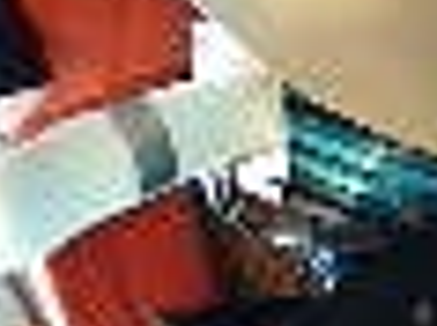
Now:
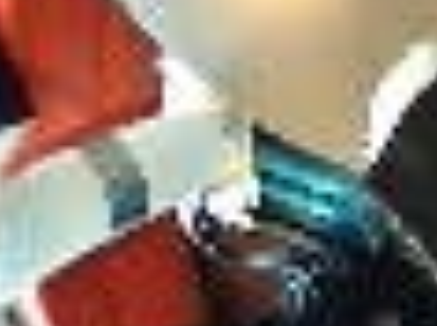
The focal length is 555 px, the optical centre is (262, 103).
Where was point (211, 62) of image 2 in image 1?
[247, 26]
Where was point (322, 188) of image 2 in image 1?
[352, 161]
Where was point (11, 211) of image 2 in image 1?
[33, 170]
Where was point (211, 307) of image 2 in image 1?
[222, 284]
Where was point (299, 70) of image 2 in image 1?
[344, 33]
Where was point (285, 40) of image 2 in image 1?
[325, 6]
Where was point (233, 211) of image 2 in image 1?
[259, 182]
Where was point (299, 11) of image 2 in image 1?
out of view
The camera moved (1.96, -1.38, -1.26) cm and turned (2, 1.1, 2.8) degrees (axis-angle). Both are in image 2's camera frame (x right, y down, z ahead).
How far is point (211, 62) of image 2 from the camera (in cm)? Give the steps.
Match in image 1: (247, 26)
Lens distortion: small
With the camera's turn undone = (247, 26) rotated by (-2, -1.1, -2.8) degrees = (233, 47)
Disparity in x = 233 − 211 = 22 px
Pixels from centre = 233 − 262 = -29 px
Depth = (focal length × move right − pixels from centre × move ahead) ÷ disparity = (555 × 1.96 − (-29) × (-1.26)) ÷ 22 = (1087.8 − 36.54) ÷ 22 = 1051.26 ÷ 22 = 47.8 cm
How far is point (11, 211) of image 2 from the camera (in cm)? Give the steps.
Match in image 1: (33, 170)
Lens distortion: too large to triangulate
Estimated depth ≈ 43.1 cm
